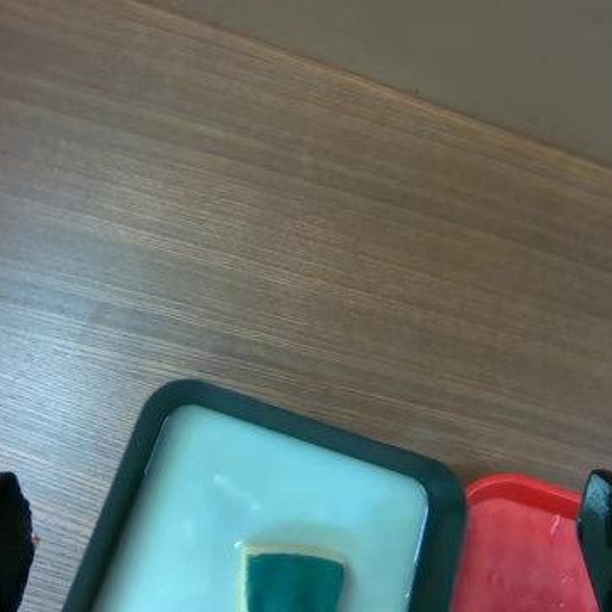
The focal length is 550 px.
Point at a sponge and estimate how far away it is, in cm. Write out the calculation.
Location: (294, 575)
Endpoints: (243, 578), (344, 578)
Span in the image = 344 - 243 = 101 px
Actual span ≈ 5.3 cm
Depth = focal length × actual span / span in the image = 550 × 5.3 / 101 = 28.9 cm
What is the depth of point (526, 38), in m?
0.373
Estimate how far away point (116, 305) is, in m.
0.358
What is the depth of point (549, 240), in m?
0.417
